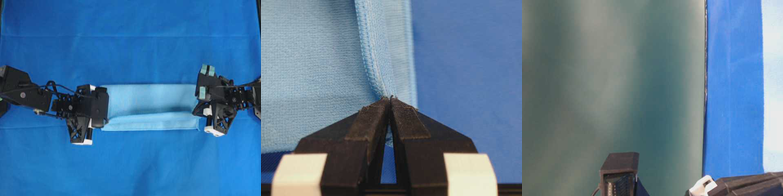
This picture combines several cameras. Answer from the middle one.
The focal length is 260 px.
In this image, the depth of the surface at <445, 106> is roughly 195 millimetres.
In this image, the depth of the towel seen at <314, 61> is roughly 182 millimetres.
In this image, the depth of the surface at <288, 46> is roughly 183 millimetres.
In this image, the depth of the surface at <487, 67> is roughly 202 millimetres.
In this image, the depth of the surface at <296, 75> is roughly 181 millimetres.
